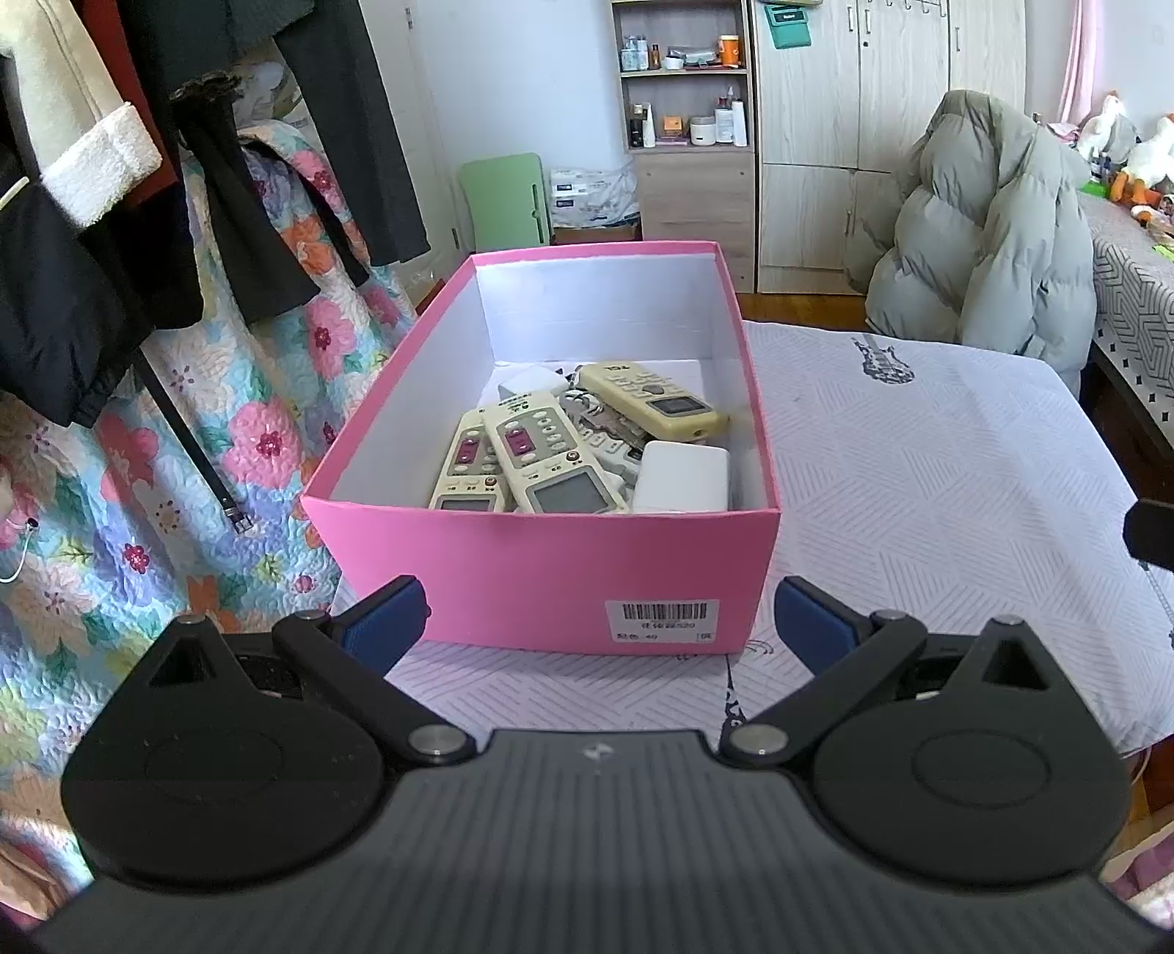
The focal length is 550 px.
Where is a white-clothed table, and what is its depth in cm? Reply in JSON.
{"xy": [932, 470], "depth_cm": 35.0}
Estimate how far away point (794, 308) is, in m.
2.024
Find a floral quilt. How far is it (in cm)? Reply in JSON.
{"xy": [147, 478], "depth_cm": 61.0}
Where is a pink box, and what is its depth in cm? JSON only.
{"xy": [544, 566], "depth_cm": 22.4}
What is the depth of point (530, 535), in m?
0.212
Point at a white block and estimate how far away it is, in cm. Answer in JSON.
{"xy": [682, 478], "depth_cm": 31.0}
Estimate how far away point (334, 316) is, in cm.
103.5
